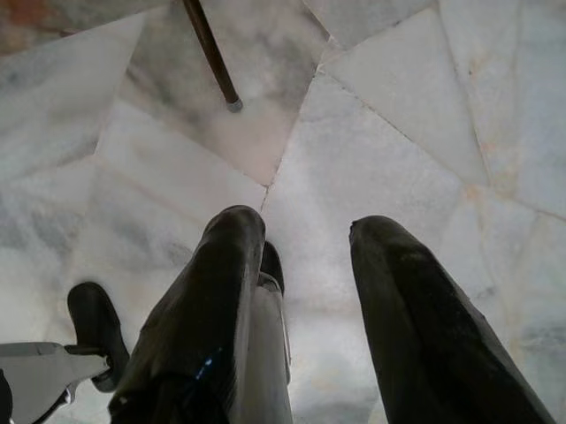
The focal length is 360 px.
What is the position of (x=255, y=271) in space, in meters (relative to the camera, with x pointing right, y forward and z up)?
(-0.005, 0.075, -0.014)

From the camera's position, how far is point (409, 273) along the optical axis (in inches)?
2.64

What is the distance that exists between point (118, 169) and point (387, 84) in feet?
1.65

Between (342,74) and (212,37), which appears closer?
(212,37)

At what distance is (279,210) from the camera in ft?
2.10

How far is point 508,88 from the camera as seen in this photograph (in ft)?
2.10

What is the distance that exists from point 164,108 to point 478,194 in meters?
0.59

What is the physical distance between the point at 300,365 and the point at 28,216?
0.55 metres

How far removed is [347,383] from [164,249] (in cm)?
40.8

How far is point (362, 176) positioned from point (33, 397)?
1.785ft

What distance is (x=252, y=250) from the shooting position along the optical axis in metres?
0.07

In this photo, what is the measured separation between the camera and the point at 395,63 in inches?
24.88

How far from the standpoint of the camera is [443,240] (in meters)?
0.64

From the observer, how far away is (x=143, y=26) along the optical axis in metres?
0.63

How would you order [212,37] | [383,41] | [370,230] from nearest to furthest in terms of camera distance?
1. [370,230]
2. [212,37]
3. [383,41]

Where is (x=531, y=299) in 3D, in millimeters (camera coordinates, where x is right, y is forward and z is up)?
(461, 647, -175)

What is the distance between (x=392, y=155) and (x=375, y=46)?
19.5 centimetres

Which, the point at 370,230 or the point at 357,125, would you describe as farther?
the point at 357,125

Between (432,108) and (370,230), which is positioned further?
(432,108)

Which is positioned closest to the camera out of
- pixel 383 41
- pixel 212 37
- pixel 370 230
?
pixel 370 230

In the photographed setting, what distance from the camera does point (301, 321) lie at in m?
0.64

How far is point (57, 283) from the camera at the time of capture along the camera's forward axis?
63.2cm

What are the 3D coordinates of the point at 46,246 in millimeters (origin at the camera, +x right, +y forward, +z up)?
(-417, 632, -73)
